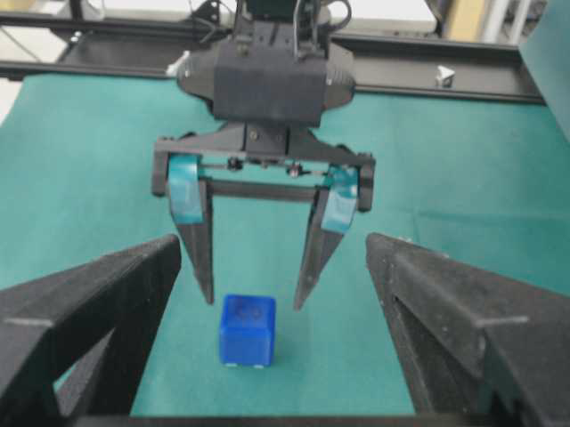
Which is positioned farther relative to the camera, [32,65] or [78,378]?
[32,65]

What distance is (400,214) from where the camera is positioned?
1.920 ft

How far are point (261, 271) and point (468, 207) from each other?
0.783ft

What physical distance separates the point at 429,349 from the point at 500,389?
0.044 metres

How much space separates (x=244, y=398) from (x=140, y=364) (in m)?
0.305

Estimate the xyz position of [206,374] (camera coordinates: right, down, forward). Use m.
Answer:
(-0.055, 0.113, 0.429)

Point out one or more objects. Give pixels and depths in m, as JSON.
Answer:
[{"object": "black frame rail", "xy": [427, 84], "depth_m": 0.776}, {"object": "blue block", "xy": [247, 332], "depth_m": 0.407}]

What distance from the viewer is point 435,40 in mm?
844

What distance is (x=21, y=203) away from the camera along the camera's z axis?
545 mm

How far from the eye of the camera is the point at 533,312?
0.296 ft

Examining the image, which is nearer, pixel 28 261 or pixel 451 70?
pixel 28 261

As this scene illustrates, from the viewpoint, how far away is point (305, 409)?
417 mm

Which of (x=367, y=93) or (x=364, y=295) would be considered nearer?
(x=364, y=295)

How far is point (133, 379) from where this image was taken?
12.4 centimetres

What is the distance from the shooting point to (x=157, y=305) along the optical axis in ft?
0.456

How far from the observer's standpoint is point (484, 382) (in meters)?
0.086

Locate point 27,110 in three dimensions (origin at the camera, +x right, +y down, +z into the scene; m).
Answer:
(-0.288, -0.128, 0.658)
